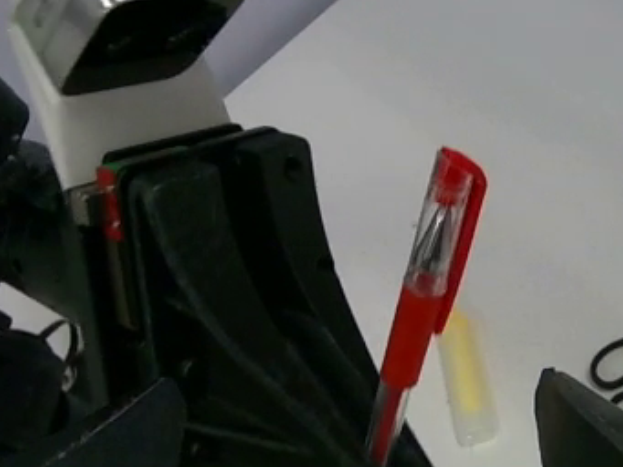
the pale yellow stick at (468, 382) or the spot at pixel (348, 106) in front = the pale yellow stick at (468, 382)
the spot at pixel (375, 249) or the spot at pixel (256, 62) in front = the spot at pixel (375, 249)
the spot at pixel (512, 413) or the spot at pixel (450, 84) in front = the spot at pixel (512, 413)
the spot at pixel (472, 103) or the spot at pixel (393, 10) in front = the spot at pixel (472, 103)
